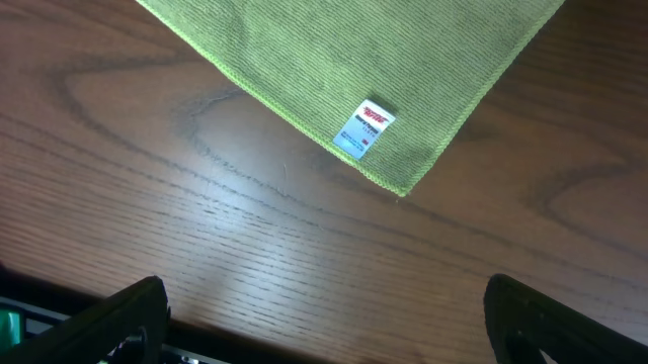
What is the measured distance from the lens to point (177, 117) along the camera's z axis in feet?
0.724

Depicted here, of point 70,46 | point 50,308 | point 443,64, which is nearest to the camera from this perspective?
point 443,64

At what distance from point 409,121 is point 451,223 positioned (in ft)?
0.246

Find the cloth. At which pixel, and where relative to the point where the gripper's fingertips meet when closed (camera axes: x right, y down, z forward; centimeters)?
(353, 61), offset (2.0, -10.7, 10.4)

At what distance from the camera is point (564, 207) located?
0.209 m

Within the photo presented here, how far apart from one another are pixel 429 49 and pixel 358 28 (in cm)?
4.4

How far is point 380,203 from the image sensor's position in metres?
0.221

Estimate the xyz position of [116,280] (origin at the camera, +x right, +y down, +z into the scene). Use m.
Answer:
(-0.162, 0.080, 0.259)

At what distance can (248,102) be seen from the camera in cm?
21.3

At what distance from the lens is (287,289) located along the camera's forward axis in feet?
0.803

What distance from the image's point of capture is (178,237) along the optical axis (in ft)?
0.799

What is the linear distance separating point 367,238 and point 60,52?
0.242 metres

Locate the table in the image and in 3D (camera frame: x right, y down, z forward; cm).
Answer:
(303, 252), at (-1.3, 5.1, 23.6)

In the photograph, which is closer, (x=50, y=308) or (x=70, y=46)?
(x=70, y=46)

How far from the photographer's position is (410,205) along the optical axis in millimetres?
219

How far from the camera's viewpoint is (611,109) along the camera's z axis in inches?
7.57

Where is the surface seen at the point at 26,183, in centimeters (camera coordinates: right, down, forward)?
(-22.2, 0.2, 24.6)

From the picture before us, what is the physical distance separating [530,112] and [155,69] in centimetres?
23.8

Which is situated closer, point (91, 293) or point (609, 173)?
point (609, 173)
